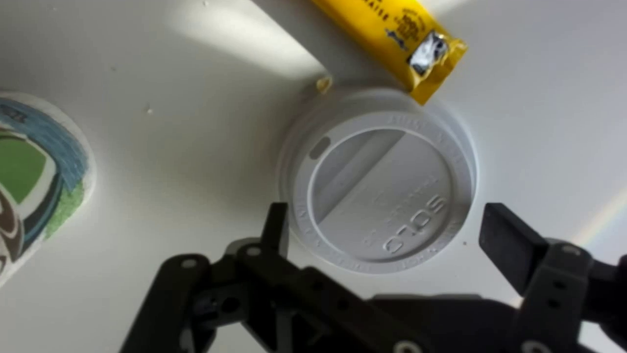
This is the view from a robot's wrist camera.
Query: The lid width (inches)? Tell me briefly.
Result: 3.5 inches, roughly.
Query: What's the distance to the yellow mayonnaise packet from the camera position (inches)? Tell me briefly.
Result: About 5.3 inches from the camera.
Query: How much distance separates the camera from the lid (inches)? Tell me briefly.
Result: I'd say 6.2 inches.
